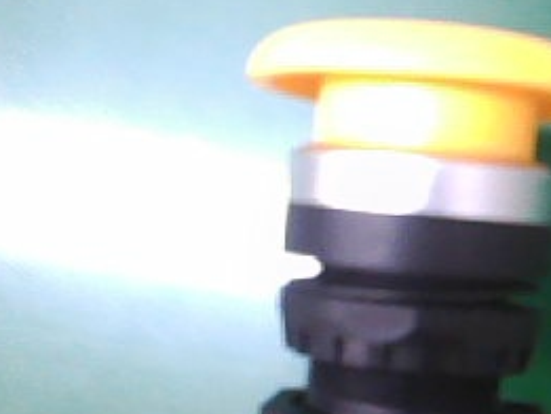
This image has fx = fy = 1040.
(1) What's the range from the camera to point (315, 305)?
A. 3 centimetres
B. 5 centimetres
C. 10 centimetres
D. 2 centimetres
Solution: C
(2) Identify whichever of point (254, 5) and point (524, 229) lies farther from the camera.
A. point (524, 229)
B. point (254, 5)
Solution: B
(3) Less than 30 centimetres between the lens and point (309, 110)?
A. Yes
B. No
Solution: A
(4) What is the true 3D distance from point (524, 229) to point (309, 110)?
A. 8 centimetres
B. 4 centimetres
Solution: A
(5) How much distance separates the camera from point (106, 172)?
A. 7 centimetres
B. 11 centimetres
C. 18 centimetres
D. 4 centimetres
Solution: C
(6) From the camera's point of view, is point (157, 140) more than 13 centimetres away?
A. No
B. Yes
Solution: B
